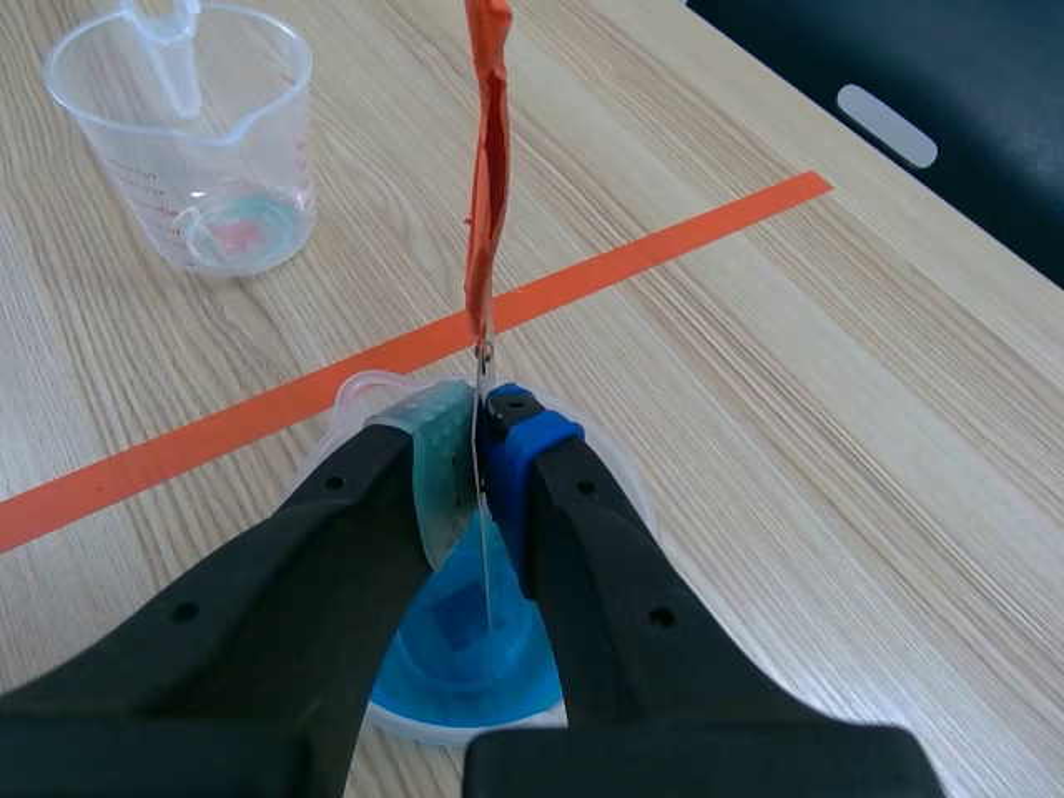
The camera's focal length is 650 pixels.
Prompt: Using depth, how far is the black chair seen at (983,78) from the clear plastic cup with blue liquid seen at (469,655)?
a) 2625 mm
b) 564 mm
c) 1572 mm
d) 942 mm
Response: b)

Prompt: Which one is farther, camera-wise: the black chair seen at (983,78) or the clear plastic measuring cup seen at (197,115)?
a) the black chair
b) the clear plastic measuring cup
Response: a)

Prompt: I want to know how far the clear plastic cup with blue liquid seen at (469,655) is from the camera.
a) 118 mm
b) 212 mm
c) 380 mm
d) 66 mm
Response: b)

